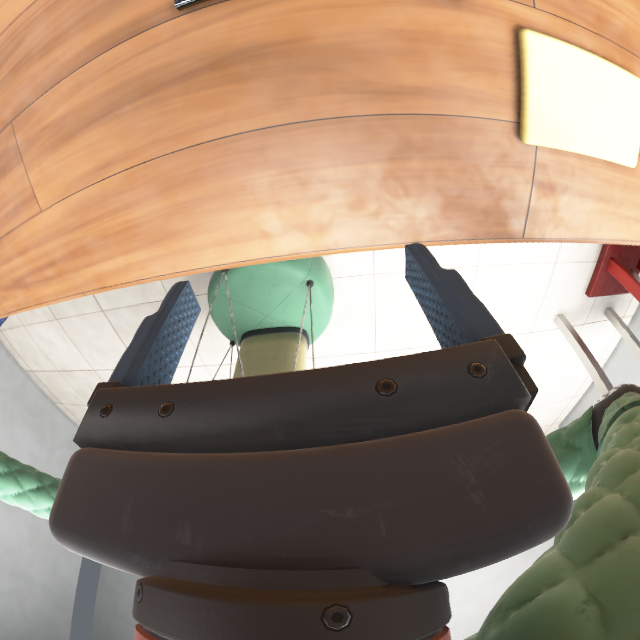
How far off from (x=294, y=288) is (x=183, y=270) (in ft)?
2.576

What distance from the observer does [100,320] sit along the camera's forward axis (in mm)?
1481

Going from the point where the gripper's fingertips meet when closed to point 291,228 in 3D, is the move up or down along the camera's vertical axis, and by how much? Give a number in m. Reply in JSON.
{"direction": "up", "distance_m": 0.068}

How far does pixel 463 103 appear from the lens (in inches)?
7.86

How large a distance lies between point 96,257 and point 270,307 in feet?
2.819

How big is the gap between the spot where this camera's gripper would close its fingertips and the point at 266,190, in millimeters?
152

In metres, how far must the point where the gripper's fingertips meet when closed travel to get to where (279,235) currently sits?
0.157

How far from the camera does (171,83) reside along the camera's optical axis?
0.186 meters

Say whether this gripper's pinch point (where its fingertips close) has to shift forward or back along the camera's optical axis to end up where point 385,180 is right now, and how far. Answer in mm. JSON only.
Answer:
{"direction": "forward", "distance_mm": 103}

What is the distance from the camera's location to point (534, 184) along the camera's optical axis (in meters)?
0.242

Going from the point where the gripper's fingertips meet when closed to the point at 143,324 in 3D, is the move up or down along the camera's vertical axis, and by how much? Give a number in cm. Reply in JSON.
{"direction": "down", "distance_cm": 2.3}

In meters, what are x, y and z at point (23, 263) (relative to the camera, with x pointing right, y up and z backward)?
(-0.441, 0.084, -0.291)

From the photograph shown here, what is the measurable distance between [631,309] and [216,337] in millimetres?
2914

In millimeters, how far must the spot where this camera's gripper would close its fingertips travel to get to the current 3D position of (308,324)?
1058

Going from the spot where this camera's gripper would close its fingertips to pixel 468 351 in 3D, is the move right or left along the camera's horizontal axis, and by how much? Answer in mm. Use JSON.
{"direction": "right", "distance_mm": 46}

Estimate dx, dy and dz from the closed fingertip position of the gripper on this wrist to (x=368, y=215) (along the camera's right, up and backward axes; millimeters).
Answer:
(59, 79, -127)

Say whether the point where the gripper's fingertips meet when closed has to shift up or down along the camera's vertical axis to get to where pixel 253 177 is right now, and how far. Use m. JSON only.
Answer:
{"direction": "up", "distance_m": 0.109}

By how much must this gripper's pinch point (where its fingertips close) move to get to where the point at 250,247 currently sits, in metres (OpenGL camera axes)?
(-0.059, 0.053, -0.149)

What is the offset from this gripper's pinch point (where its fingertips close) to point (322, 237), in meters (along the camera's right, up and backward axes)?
(0.015, 0.060, -0.143)

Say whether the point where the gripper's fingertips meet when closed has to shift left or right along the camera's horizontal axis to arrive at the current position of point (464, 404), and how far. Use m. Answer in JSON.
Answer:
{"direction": "right", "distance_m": 0.040}
